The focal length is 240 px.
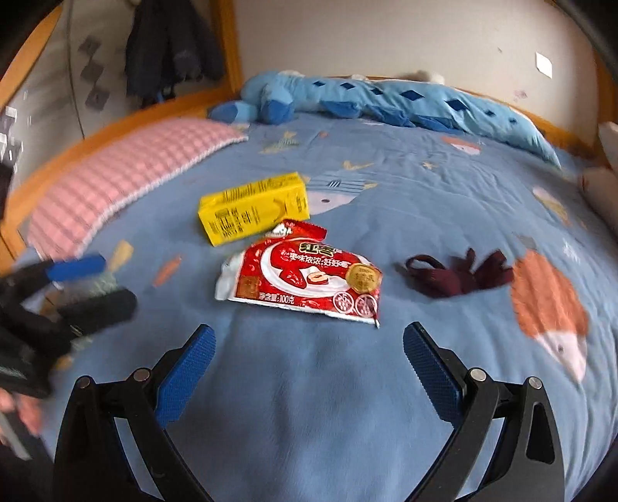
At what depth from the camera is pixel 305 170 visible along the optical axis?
0.425 m

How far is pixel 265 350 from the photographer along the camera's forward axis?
161 millimetres

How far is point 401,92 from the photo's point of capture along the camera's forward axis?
0.655m

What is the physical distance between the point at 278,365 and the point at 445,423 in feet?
0.395

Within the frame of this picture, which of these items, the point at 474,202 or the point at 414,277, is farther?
the point at 474,202

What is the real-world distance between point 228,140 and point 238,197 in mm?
470

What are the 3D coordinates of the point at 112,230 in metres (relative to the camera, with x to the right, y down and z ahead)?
(-0.331, -0.049, 0.298)

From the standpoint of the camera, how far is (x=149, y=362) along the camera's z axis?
6.06 inches

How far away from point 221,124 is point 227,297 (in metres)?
0.645

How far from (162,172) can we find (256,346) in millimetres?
471

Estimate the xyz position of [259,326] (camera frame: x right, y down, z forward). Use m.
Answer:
(-0.038, 0.052, 0.177)

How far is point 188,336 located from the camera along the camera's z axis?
17.3 centimetres

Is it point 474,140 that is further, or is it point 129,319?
point 474,140

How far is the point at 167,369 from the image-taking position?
0.224ft

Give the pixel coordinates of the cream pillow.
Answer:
(608,154)

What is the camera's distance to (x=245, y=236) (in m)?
0.267

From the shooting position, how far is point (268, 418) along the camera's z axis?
0.404ft

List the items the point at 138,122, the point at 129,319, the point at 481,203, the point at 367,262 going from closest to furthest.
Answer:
1. the point at 129,319
2. the point at 367,262
3. the point at 481,203
4. the point at 138,122

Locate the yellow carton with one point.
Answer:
(253, 208)
